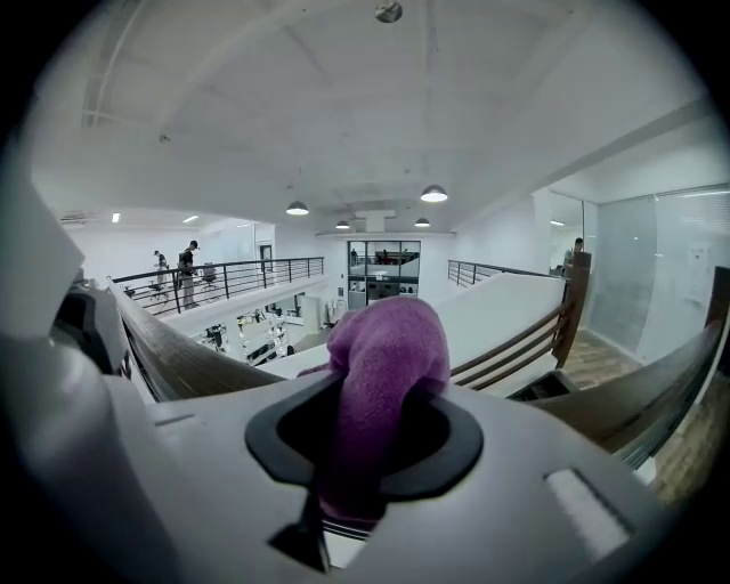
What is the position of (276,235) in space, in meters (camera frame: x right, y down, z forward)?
(-3.089, -1.768, 5.106)

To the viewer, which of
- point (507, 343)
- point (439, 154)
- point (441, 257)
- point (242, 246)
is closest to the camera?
point (507, 343)

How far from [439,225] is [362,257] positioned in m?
3.739

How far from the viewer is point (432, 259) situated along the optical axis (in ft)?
23.275

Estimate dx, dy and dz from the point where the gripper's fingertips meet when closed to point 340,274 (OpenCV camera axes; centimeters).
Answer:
(-141.7, -75.9, 798.5)

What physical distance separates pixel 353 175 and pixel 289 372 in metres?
4.846

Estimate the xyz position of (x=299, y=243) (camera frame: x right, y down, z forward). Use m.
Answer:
(-2.818, -1.815, 6.409)

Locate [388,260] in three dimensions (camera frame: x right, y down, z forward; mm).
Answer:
(839, -1313, 7798)

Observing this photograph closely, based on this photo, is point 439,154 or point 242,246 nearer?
point 439,154

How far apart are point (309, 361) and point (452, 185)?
18.043ft

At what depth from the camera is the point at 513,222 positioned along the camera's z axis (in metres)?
2.499

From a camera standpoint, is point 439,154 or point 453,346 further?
point 439,154

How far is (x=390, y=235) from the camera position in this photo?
7218 mm

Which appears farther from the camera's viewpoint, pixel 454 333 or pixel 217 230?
pixel 217 230

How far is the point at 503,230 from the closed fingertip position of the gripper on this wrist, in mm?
4122

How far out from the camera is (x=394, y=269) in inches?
307.54

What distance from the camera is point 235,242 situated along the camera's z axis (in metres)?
5.427

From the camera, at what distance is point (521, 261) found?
2.404 meters

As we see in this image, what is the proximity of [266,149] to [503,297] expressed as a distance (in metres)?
4.926

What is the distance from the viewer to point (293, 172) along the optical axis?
12.699 ft

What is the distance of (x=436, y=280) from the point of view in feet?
23.533

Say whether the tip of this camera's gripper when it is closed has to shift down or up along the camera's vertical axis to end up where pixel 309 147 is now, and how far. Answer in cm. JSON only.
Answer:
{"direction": "up", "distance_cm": 311.6}

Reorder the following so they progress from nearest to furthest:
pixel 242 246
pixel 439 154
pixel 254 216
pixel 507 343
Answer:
1. pixel 507 343
2. pixel 439 154
3. pixel 254 216
4. pixel 242 246

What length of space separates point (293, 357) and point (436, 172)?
503.6 cm

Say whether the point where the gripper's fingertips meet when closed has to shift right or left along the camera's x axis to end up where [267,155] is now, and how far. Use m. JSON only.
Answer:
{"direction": "left", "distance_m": 2.357}

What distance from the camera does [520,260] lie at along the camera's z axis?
7.997ft

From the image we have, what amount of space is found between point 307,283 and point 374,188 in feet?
13.741
